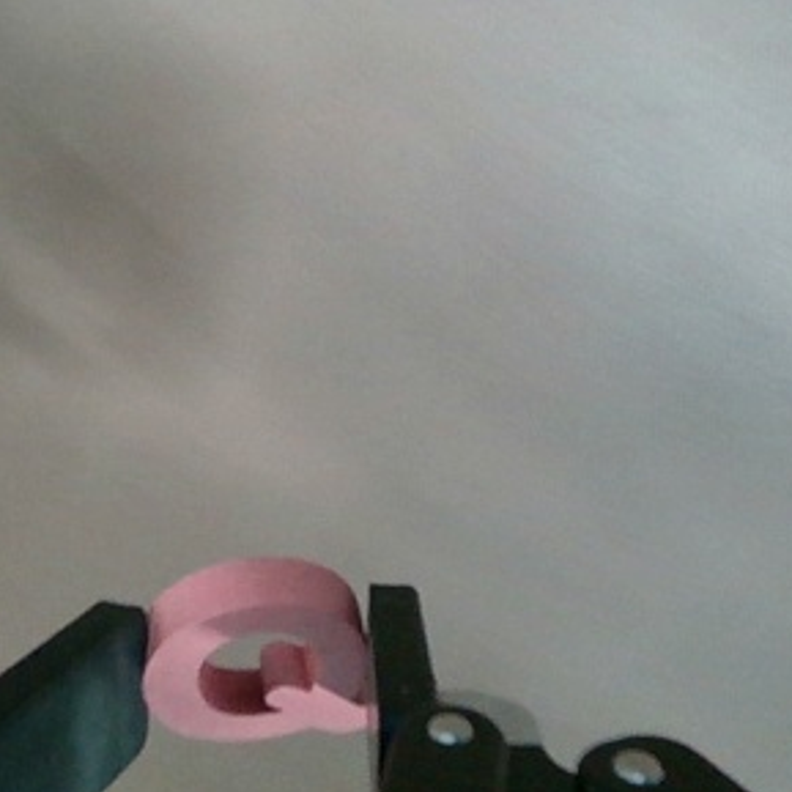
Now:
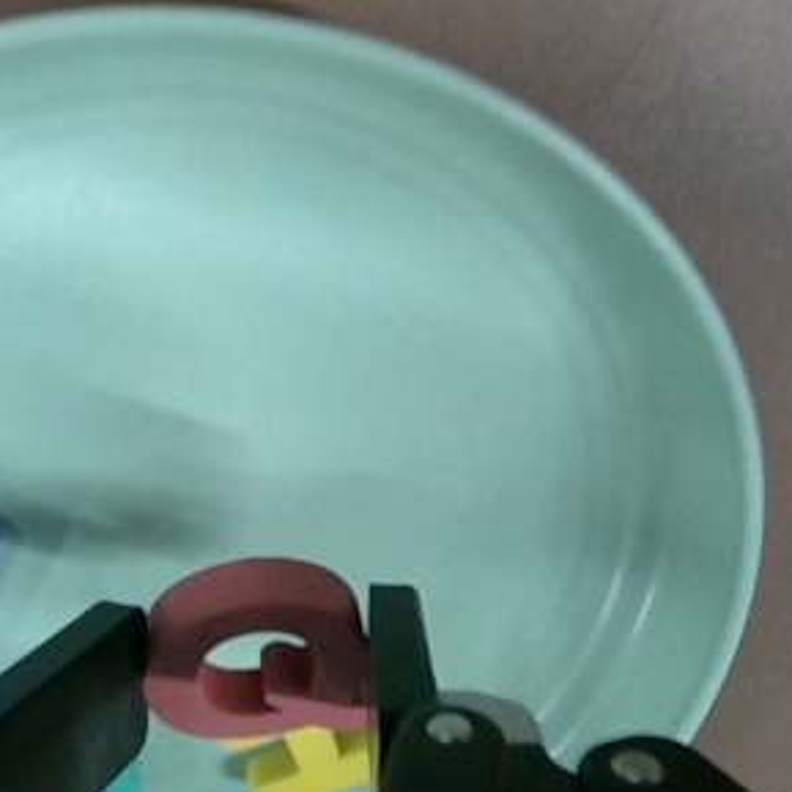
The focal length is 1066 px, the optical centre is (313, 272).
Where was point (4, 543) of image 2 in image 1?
out of view
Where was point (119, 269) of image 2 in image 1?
out of view
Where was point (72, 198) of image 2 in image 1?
out of view
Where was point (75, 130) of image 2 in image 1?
out of view
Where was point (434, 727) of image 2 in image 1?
on the gripper
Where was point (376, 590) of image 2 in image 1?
on the gripper
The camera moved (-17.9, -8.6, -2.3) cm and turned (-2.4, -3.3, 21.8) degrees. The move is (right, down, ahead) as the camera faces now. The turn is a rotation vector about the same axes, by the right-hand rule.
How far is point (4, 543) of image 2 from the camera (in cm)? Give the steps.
Match in image 1: out of view, so can't triangulate
Depth by eye ~ 19.1 cm
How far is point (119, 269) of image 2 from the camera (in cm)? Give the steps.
Match in image 1: out of view, so can't triangulate
Depth by eye ~ 17.5 cm
